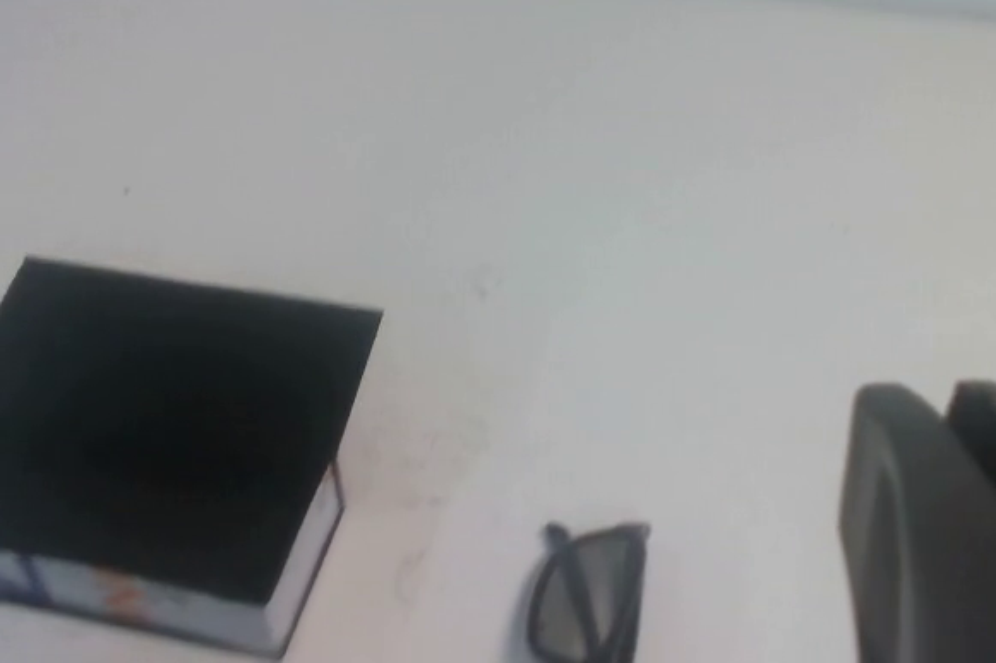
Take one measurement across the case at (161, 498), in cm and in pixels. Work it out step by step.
True size ≈ 14.9 cm
Opposite edges: (142, 627), (195, 283)
Size in the image = √((195 − 142)² + (627 − 283)²) = 348 px
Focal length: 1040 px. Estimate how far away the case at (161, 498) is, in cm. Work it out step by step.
Depth = focal length × true size / size in the image = 1040 × 14.9 / 348 = 44.5 cm
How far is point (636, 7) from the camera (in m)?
0.759
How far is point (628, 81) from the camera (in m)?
0.692
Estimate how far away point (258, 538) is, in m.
0.397
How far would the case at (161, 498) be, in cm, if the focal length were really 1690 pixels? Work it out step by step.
Depth = focal length × true size / size in the image = 1690 × 14.9 / 348 = 72.4 cm
